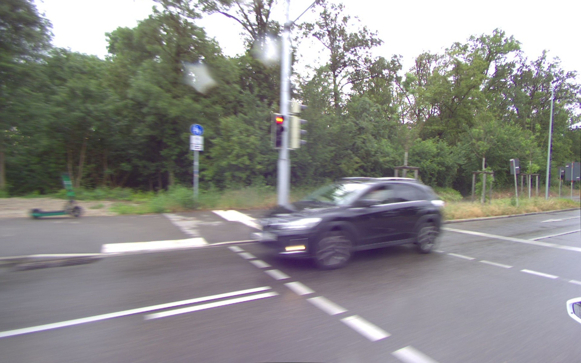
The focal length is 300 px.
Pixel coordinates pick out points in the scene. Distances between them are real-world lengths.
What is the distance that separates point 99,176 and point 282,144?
13.1 meters

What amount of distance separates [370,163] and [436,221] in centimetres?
1398

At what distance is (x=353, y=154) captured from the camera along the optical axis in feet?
65.9

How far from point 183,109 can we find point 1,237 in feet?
30.8

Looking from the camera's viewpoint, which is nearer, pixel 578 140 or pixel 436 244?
pixel 436 244

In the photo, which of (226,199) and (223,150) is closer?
(226,199)

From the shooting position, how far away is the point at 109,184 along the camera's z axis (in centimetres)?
1624

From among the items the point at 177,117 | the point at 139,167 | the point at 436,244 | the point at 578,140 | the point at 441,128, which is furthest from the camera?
the point at 578,140

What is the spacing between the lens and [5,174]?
15.2 metres

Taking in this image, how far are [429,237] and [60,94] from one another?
52.0 ft

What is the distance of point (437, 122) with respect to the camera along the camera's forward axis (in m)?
32.1

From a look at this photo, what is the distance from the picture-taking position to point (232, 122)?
48.0 ft

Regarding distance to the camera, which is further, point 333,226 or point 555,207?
point 555,207

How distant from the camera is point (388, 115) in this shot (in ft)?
36.4

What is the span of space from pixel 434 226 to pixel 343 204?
2.39m

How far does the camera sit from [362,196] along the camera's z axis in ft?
24.6

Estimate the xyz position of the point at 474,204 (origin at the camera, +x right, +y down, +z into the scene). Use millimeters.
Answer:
(7980, 897, 13099)

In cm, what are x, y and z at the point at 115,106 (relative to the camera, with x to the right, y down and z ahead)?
(-871, -364, 1462)

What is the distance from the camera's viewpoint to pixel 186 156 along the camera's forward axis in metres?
14.5

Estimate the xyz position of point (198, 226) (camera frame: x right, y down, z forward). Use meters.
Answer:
(-2.69, 1.17, 8.50)

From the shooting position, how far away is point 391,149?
944 inches

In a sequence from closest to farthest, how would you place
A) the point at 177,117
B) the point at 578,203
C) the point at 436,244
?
1. the point at 436,244
2. the point at 177,117
3. the point at 578,203

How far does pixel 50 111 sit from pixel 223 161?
7.63m
